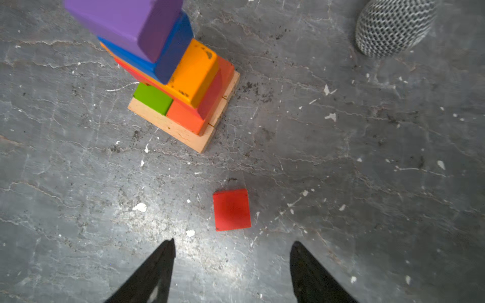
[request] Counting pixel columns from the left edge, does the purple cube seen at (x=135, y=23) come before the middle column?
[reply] Yes.
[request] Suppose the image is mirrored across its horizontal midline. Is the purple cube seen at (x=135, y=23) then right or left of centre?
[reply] Left.
